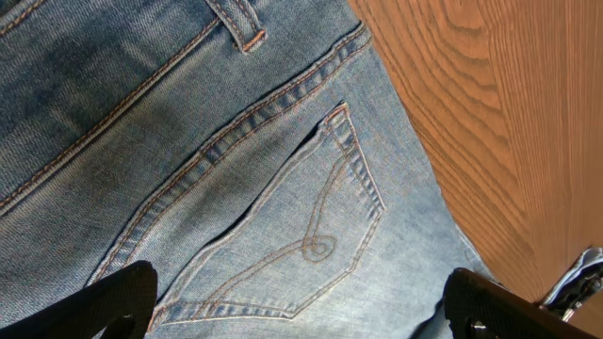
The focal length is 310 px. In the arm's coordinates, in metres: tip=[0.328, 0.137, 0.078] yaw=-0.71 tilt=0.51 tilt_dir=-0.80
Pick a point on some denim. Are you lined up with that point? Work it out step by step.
Denim: pixel (212, 153)
Going straight down, the gripper lands at: (219, 164)
Gap right in the picture ~ -0.003 m
Gap up in the picture ~ 0.007 m
Picture right, in the arm's axes = (cos(yaw), sin(yaw)) = (cos(-0.71), sin(-0.71)) = (0.758, -0.652)
Picture up, in the arm's axes = (-sin(yaw), cos(yaw)) = (0.652, 0.758)
Move = gap right * picture right + gap up * picture up = -0.003 * (0.758, -0.652) + 0.007 * (0.652, 0.758) = (0.002, 0.007) m
New position = tip + move = (0.328, 0.137) + (0.002, 0.007) = (0.330, 0.144) m
Distance to move = sqrt(0.002**2 + 0.007**2) = 0.007 m
Lined up (within 0.02 m)? 0.007 < 0.02, so yes
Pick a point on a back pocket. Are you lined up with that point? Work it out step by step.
Back pocket: pixel (289, 250)
Going straight down, the gripper lands at: (219, 164)
Gap right in the picture ~ 0.037 m
Gap up in the picture ~ -0.072 m
Picture right, in the arm's axes = (cos(yaw), sin(yaw)) = (cos(-0.71), sin(-0.71)) = (0.758, -0.652)
Picture up, in the arm's axes = (-sin(yaw), cos(yaw)) = (0.652, 0.758)
Move = gap right * picture right + gap up * picture up = 0.037 * (0.758, -0.652) + (-0.072) * (0.652, 0.758) = (-0.019, -0.079) m
New position = tip + move = (0.328, 0.137) + (-0.019, -0.079) = (0.309, 0.058) m
Distance to move = sqrt((-0.019)**2 + (-0.079)**2) = 0.081 m
Lined up (within 0.02 m)? 0.081 >= 0.02, so no
